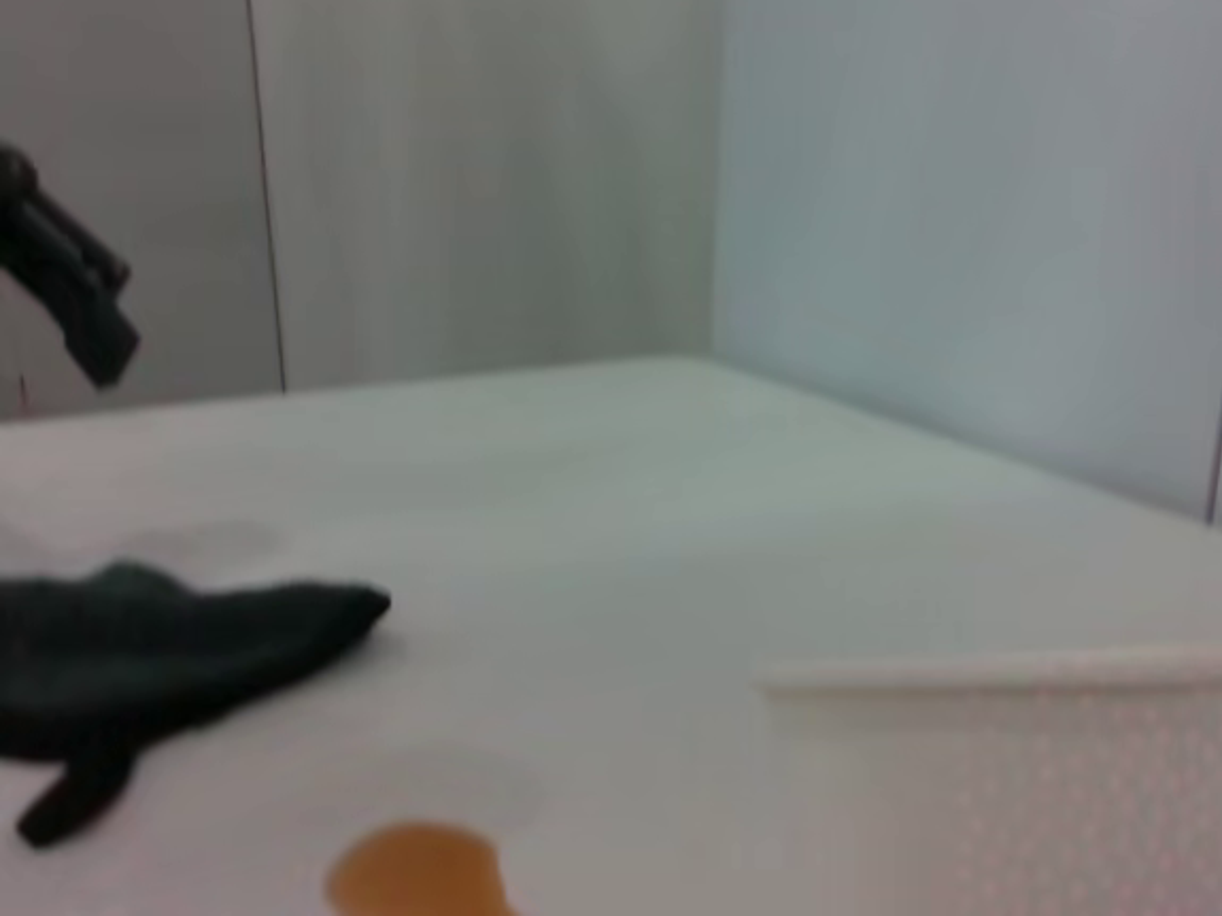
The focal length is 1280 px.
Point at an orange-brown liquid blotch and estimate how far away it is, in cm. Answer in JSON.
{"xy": [413, 868], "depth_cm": 30.4}
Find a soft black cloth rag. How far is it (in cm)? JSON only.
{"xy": [120, 659], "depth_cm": 38.5}
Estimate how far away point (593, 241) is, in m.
1.006
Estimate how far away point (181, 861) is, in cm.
31.3
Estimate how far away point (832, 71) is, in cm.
71.1
